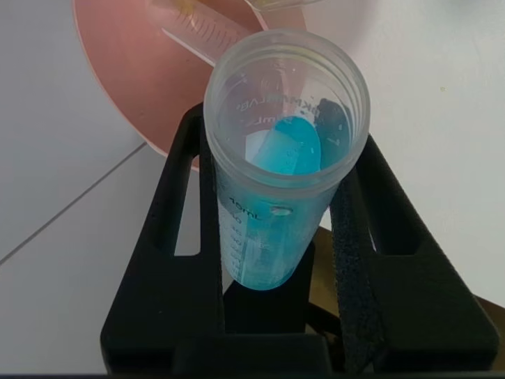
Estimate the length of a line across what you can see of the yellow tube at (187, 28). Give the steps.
Physical span ≈ 2.8 cm
Edges: (178, 42), (205, 4)
Span in the image = sqrt((205 - 178)^2 + (42 - 4)^2) = 47 px
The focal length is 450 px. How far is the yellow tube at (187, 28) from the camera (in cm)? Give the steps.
Distance = focal length * physical span / span in the image = 450 * 2.8 / 47 = 26.8 cm
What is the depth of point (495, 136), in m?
0.24
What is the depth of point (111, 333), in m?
0.07
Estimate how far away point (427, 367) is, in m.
0.06
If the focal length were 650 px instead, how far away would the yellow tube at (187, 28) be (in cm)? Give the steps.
Distance = focal length * physical span / span in the image = 650 * 2.8 / 47 = 38.7 cm
